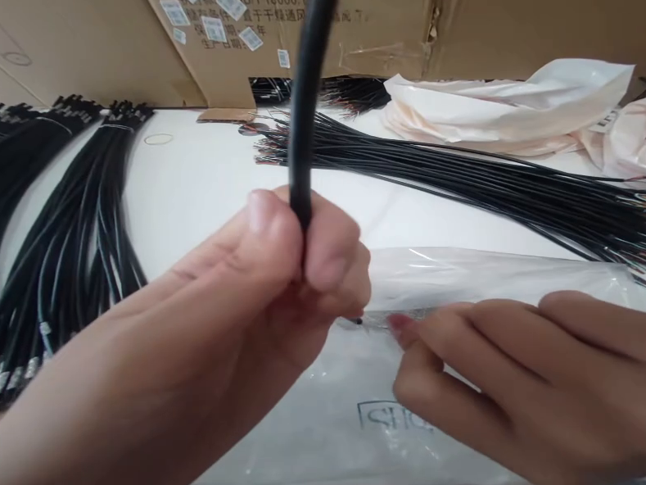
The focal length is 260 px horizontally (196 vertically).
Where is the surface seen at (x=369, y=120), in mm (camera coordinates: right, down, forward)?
(80, -283, 431)

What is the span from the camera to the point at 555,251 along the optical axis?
0.248 meters

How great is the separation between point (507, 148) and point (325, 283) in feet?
1.406

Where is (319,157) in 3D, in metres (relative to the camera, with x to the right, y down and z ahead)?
(-0.004, -0.156, 0.356)

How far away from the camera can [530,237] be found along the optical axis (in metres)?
0.259

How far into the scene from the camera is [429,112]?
1.060 feet

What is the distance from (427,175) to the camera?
311 mm

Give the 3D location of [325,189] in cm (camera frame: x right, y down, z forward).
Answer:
(0.4, -9.3, 33.8)

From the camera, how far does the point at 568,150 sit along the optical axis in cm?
33.1

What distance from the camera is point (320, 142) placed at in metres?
0.362

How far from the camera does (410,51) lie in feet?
1.116

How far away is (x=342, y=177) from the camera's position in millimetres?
346

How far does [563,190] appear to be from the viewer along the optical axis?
0.250 meters

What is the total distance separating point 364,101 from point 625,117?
0.381 m
